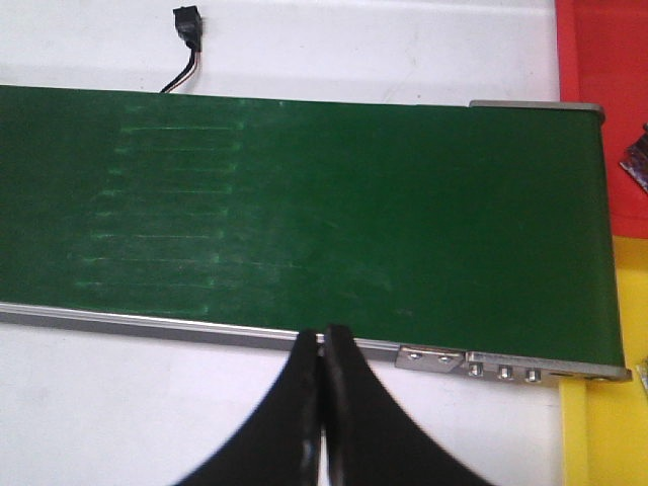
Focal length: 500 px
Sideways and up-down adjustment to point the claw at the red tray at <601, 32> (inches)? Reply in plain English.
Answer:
Adjust 8.7 inches right and 3.1 inches up.
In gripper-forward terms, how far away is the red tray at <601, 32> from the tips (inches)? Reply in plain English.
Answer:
Still 13.4 inches.
